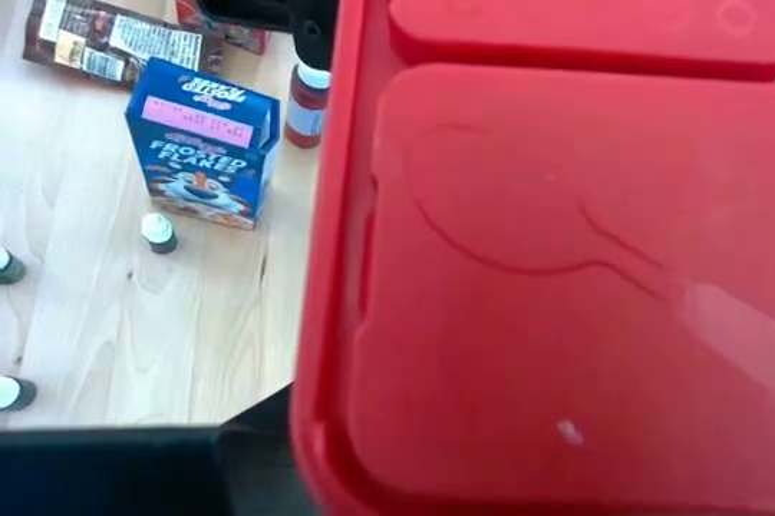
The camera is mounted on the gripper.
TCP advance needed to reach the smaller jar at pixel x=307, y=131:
0.310 meters
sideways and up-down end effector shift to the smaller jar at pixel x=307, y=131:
left: 0.137 meters, then up: 0.017 meters
